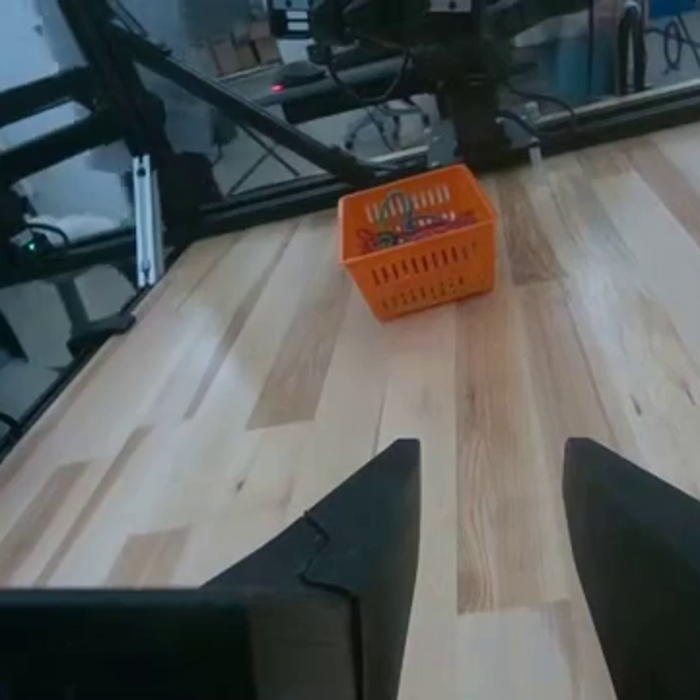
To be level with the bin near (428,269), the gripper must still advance 13 inches.
